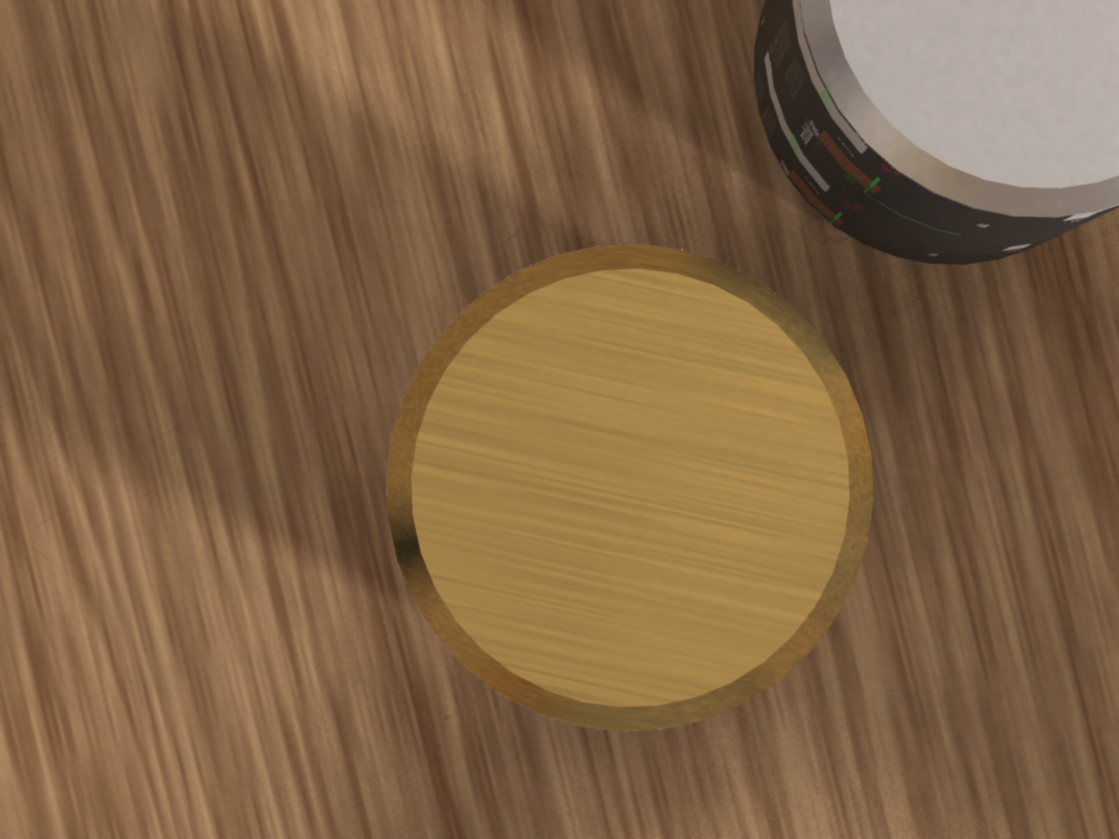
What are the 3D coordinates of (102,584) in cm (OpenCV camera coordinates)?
(-8.6, 3.1, 54.4)

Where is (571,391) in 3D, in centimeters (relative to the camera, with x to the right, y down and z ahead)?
(0.2, -0.4, 43.5)

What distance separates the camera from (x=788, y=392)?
0.435m

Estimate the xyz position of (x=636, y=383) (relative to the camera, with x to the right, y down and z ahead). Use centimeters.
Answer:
(1.2, -0.5, 43.5)

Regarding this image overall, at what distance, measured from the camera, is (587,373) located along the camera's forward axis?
1.427 feet

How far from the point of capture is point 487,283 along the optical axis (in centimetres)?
54.5

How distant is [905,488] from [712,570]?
118mm

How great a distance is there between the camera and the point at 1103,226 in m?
0.545

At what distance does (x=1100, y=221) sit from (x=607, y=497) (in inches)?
6.06

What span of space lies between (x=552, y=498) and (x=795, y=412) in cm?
3.9

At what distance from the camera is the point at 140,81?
0.546 metres

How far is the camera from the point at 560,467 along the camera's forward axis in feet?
1.426

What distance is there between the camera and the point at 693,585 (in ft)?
1.425

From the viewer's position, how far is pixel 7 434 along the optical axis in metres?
0.545

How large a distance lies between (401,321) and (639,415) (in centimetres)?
11.9

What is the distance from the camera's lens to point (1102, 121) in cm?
43.6

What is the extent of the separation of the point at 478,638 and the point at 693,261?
65 mm
